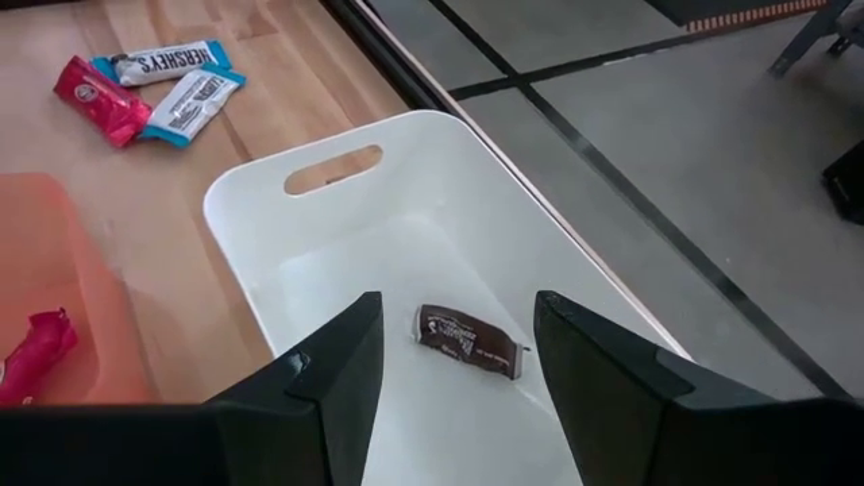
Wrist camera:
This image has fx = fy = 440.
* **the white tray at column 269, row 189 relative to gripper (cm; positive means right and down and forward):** (-9.0, -0.3, +11.4)
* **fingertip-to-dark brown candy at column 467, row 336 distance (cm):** 12.6
